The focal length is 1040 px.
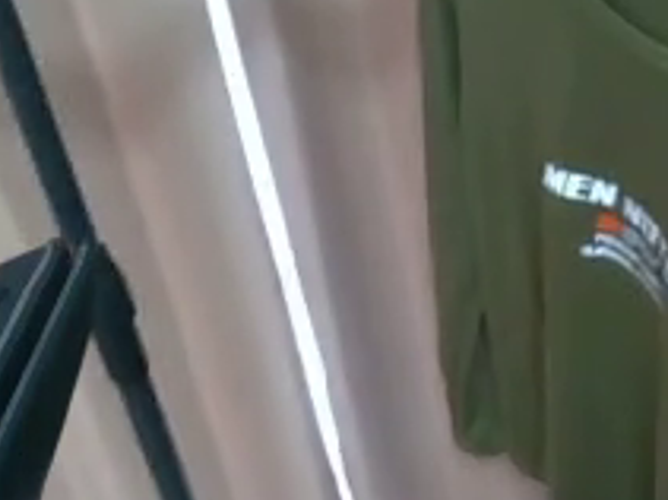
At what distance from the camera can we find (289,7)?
0.769 m

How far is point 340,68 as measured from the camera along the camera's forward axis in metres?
0.799

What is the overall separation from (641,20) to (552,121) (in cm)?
7.2

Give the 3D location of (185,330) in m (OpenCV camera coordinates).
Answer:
(-0.132, 0.073, 0.925)

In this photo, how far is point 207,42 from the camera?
77.2 centimetres

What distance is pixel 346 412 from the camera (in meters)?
0.994

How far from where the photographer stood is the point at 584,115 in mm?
488

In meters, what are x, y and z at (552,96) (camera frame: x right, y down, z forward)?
(0.104, -0.073, 0.491)

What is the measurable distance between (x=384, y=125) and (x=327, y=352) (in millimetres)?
231

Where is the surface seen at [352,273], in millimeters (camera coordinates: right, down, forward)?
(17, 21, 907)

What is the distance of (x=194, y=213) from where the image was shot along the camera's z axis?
856 mm

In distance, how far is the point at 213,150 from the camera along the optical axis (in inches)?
32.37

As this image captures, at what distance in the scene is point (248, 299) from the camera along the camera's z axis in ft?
2.963

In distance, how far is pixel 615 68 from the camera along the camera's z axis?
1.517 ft
